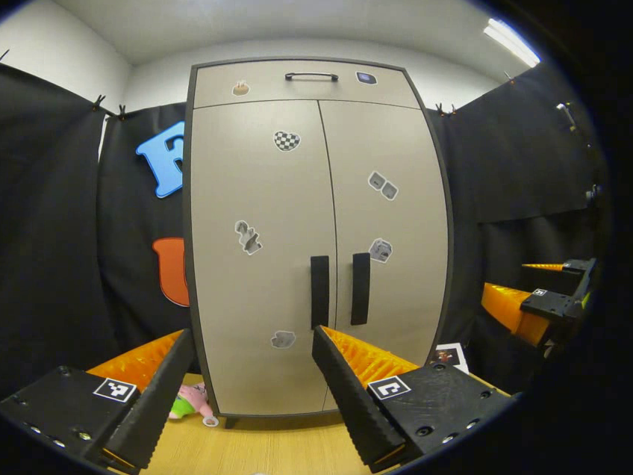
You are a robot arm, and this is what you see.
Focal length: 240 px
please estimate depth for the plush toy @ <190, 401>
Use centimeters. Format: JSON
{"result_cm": 50}

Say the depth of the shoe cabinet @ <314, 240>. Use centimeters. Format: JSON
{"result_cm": 42}

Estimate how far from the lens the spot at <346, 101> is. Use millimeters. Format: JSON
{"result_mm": 426}

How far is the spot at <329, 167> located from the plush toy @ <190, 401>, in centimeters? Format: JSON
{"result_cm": 82}

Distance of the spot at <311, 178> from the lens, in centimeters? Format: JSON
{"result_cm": 41}

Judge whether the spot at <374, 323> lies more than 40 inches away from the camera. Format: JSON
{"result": false}

